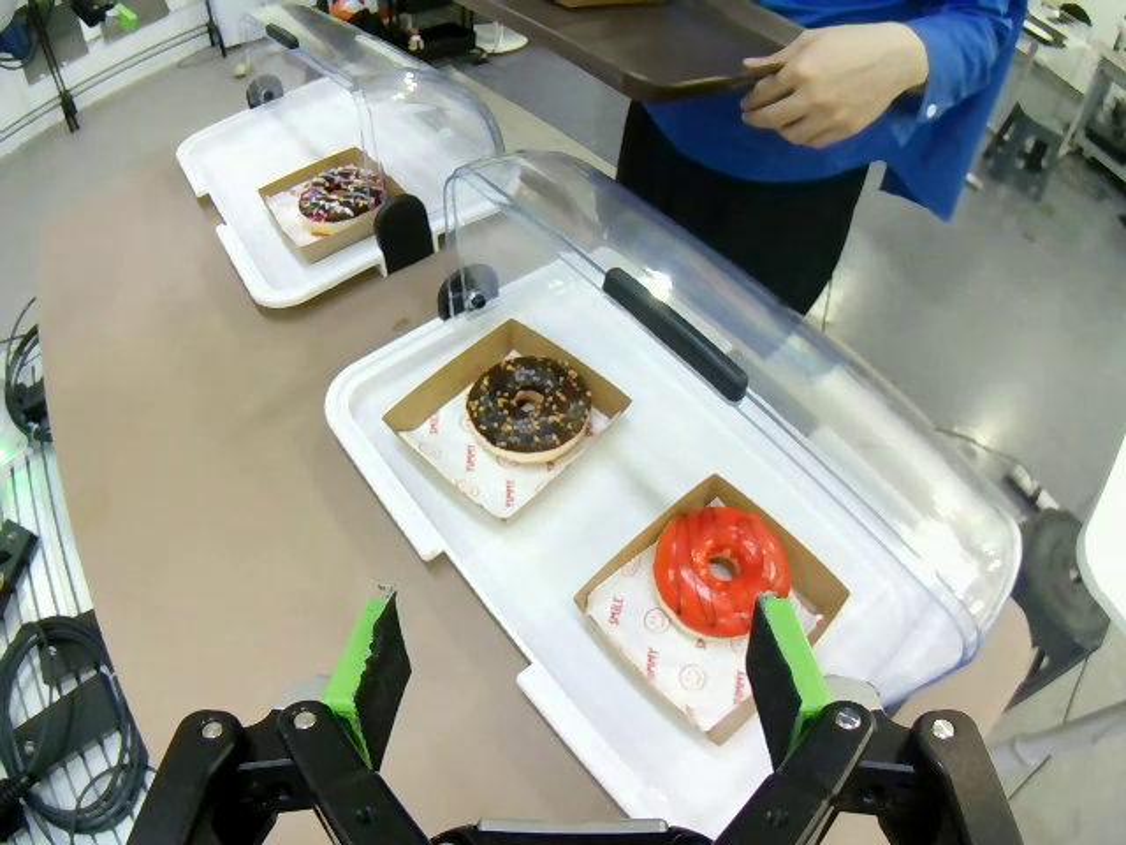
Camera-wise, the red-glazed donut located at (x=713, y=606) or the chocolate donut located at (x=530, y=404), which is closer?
It looks like the red-glazed donut is nearer.
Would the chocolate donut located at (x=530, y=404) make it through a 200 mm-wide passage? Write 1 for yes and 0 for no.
1
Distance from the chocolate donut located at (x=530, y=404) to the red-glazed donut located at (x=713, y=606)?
~201 mm
